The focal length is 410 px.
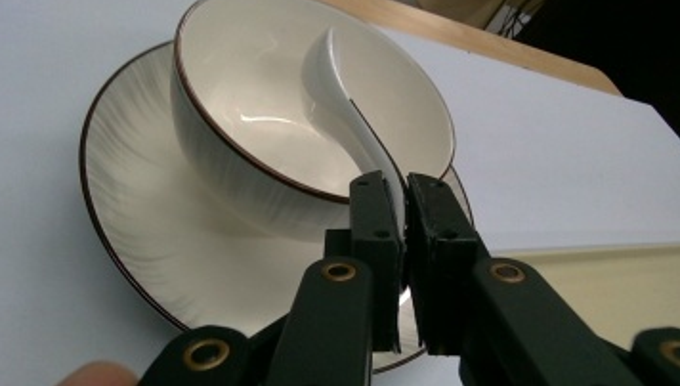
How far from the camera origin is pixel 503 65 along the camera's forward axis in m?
0.45

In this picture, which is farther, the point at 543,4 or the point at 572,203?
the point at 543,4

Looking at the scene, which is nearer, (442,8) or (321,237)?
(321,237)

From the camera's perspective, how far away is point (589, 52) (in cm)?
127.9

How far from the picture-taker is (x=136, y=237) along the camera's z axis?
0.506 feet

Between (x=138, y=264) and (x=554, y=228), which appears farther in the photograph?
(x=554, y=228)

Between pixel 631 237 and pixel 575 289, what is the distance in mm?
131

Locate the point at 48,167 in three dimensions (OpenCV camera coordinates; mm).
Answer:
(-118, -10, 170)

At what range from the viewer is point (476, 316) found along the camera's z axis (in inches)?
2.67

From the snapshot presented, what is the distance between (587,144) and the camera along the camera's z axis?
1.407 ft

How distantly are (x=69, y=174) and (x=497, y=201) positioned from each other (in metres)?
0.25

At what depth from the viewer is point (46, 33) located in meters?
0.21

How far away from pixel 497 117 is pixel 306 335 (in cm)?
35.7

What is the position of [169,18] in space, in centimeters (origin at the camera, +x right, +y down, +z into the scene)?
(-10.2, -10.4, 25.1)

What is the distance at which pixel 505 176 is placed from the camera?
317mm

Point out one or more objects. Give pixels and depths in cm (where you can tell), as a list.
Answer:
- saucer (130, 222): 15.7 cm
- bowl (237, 117): 21.1 cm
- white spoon (352, 107)

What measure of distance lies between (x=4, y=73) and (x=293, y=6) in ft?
0.43

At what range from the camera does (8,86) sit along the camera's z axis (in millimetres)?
183
